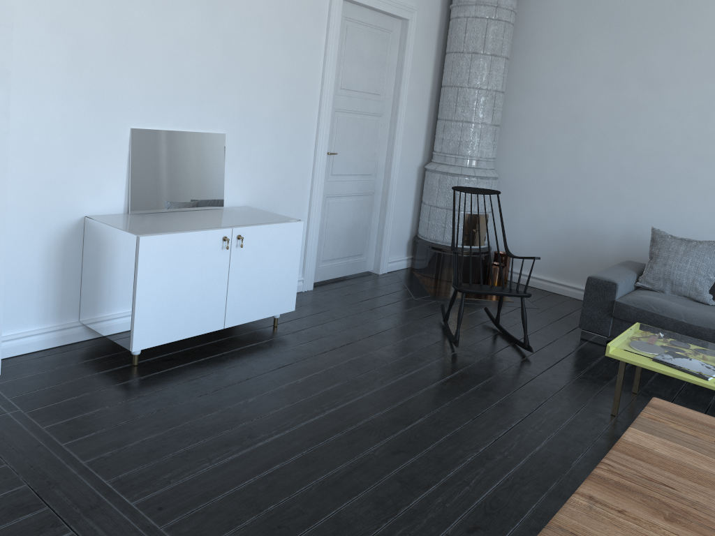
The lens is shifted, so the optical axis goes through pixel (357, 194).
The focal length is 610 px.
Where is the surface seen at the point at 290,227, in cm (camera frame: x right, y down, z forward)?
(-43, 21, 395)

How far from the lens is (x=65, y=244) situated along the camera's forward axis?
3392mm

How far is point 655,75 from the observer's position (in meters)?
5.24

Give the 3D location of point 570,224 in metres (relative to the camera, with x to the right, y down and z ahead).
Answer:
(1.99, 0.28, 5.73)

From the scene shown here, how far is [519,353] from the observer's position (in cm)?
412

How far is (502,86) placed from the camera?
5767 mm

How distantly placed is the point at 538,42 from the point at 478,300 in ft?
8.27

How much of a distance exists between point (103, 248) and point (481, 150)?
140 inches

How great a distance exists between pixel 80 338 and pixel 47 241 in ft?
2.01

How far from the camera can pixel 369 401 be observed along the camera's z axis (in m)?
3.18

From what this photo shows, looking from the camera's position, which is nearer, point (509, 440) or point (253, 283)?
point (509, 440)

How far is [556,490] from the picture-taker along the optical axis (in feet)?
8.41

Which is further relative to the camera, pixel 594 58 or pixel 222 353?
pixel 594 58

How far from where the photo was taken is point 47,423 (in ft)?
8.71

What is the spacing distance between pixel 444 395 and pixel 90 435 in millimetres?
1777

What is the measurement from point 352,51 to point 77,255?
270cm

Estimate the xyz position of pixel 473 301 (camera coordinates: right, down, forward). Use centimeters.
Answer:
(99, 91, 525)

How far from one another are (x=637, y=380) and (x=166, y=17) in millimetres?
3531

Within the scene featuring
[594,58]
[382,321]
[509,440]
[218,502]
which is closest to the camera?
[218,502]

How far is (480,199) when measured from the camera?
5.76 m

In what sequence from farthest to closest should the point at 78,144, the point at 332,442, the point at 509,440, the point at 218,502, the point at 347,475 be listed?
the point at 78,144 > the point at 509,440 > the point at 332,442 > the point at 347,475 > the point at 218,502

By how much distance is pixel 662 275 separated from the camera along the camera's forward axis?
4.59 meters

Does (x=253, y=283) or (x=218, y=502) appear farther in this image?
(x=253, y=283)
